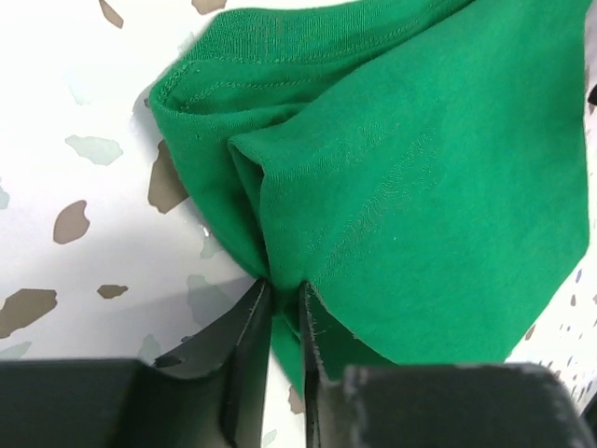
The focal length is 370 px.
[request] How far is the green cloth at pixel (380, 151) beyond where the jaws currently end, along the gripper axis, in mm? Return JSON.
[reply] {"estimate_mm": 35}
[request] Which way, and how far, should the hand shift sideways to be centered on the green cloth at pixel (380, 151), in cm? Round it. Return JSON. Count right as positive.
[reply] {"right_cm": 4}
